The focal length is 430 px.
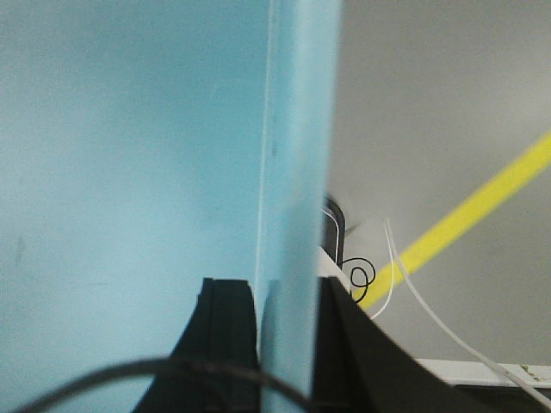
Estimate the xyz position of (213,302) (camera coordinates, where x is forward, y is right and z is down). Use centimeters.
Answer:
(9.9, -1.4, 2.6)

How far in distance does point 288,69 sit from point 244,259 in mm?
96

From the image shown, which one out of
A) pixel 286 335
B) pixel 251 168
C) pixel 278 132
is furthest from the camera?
pixel 251 168

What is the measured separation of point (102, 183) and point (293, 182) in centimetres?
14.1

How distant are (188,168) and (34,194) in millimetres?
69

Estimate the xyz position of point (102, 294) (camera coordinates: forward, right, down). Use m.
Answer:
(0.202, -0.081, 0.048)

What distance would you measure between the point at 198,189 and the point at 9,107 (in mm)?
88

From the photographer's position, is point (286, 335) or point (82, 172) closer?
point (286, 335)

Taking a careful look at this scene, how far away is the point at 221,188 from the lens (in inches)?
7.83

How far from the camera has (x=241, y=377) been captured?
0.080 meters

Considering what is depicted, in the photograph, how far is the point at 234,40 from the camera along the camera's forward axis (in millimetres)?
192

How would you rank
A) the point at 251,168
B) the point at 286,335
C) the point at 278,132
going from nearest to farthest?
the point at 286,335 → the point at 278,132 → the point at 251,168

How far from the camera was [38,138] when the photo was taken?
190mm

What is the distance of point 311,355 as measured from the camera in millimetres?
77

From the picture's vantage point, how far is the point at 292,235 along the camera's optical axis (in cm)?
7.7

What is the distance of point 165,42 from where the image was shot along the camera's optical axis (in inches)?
7.35

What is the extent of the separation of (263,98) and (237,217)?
57 millimetres

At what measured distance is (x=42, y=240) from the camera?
197mm

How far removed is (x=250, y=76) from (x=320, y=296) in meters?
0.124

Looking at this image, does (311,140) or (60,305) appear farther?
(60,305)

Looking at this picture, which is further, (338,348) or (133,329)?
(133,329)

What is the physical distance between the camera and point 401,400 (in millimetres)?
65

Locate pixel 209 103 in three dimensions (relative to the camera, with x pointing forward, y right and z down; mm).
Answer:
(193, -30, -40)
